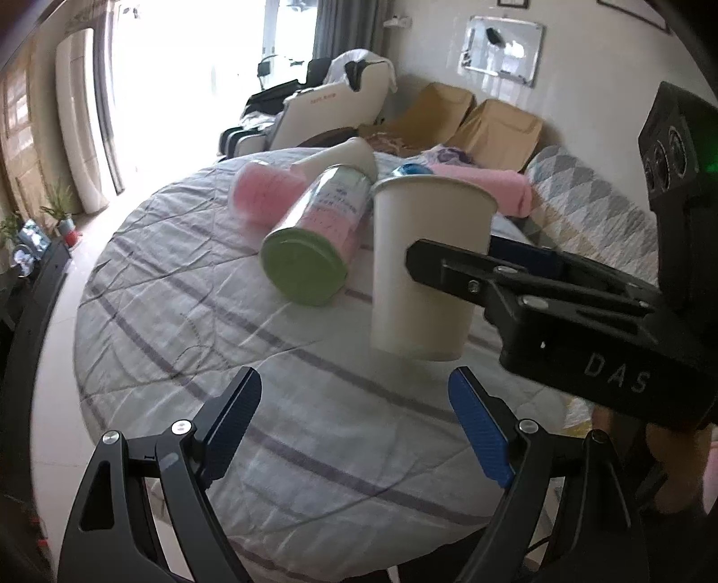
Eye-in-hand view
Which is at less depth: the surface at column 206, row 142 or the surface at column 499, row 215?
the surface at column 499, row 215

Compute the depth of the surface at column 275, row 199 in camera coordinates. Report lengths in m.
0.24 metres

Distance of the surface at column 453, row 355 from the lens in m?
0.14 metres

Relative to the camera, is the surface at column 500, row 219 nearer than the surface at column 299, row 258? True or false?
false

